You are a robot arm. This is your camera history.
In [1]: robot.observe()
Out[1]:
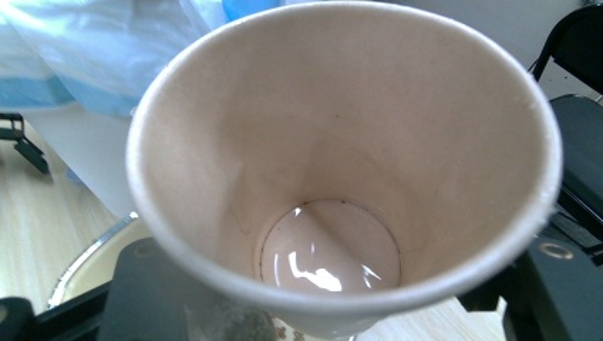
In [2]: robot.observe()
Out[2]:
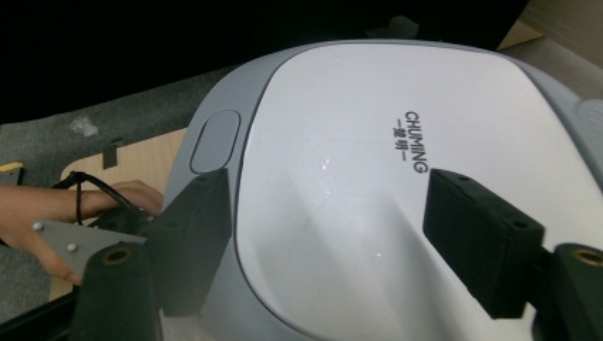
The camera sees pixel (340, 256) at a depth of 11.4 centimeters.
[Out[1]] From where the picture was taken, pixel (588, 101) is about 92.9 centimeters away.
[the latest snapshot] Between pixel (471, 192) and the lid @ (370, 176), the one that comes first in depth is pixel (471, 192).
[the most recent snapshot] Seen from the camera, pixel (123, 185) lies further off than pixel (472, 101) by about 15.7 centimeters.
